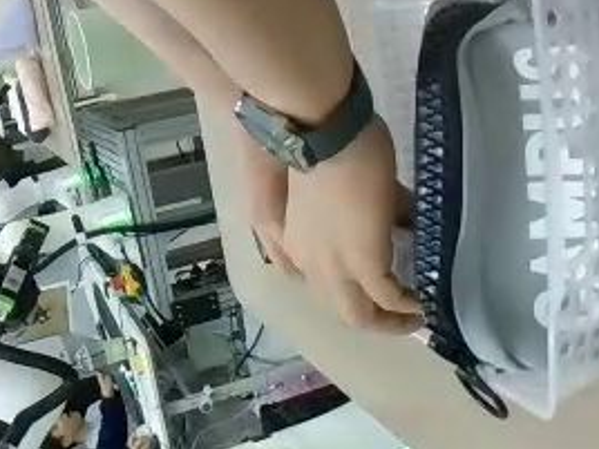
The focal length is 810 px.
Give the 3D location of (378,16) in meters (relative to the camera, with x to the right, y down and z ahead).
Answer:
(0.059, -0.154, 0.581)

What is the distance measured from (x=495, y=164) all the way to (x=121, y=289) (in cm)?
210.0

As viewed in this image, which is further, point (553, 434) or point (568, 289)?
point (553, 434)

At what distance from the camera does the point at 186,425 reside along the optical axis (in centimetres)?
263.9

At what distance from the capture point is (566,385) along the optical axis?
38.5 centimetres

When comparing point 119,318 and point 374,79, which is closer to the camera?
point 374,79

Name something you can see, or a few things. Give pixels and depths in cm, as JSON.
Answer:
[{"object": "grey pouch", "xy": [501, 195], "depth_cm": 40.3}]

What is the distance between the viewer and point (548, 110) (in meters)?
0.349

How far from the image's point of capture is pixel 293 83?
0.416m

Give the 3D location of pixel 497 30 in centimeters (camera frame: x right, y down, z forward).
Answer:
(9.5, -9.6, 37.7)

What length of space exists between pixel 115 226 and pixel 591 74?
1.923m

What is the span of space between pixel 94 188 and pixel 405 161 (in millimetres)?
1845

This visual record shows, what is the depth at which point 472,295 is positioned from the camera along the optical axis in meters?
0.406

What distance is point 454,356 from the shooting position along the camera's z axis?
42.1cm

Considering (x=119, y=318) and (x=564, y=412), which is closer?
(x=564, y=412)

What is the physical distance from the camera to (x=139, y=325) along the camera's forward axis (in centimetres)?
241.8

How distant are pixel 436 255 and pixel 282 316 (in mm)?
563

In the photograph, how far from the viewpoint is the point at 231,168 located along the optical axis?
3.237 ft
